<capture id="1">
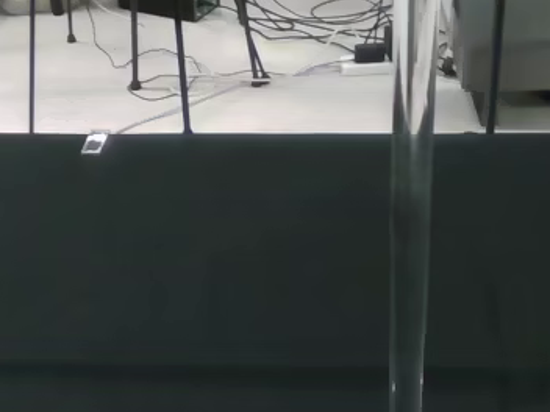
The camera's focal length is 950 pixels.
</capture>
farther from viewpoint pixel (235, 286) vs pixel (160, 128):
pixel (160, 128)
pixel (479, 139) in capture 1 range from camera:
92 centimeters
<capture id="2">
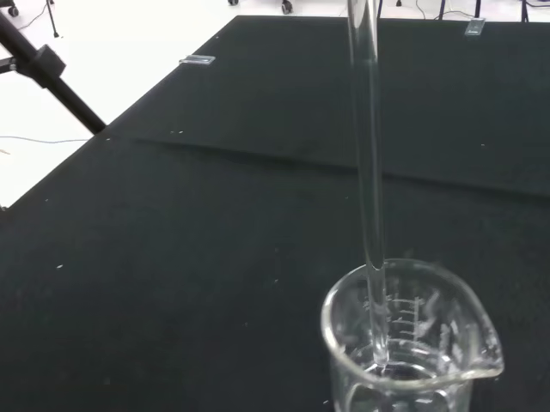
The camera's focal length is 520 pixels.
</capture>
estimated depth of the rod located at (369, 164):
47 centimeters
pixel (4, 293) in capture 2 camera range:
41 centimeters
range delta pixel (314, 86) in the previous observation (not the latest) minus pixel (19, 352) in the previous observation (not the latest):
193 centimeters
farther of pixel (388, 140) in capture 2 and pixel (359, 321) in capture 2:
pixel (388, 140) in capture 2
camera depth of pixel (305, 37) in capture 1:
286 centimeters
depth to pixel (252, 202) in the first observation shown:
83 centimeters
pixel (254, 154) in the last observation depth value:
51 centimeters
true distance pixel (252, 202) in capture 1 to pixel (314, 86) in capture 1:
181 centimeters
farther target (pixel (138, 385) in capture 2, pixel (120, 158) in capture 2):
pixel (120, 158) in capture 2
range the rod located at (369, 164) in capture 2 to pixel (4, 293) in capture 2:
31 centimeters
